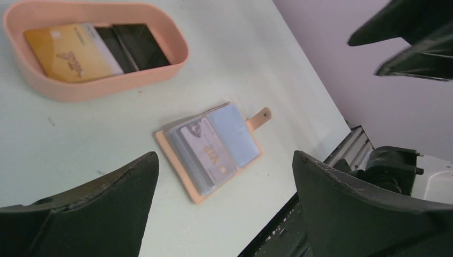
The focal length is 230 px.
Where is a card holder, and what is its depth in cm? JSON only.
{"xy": [263, 116], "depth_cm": 38.9}
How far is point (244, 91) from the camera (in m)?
0.43
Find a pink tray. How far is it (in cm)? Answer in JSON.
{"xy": [30, 14], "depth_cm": 23.3}
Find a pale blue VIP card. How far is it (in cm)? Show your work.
Location: (227, 121)
Endpoints: (219, 108), (251, 160)
Span in the image = √((251 - 219)² + (160 - 108)²) = 61 px
Real span ≈ 9.6 cm
Distance = focal length × real span / span in the image = 230 × 9.6 / 61 = 36.2 cm
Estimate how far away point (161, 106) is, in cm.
31.5
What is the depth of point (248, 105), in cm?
42.3
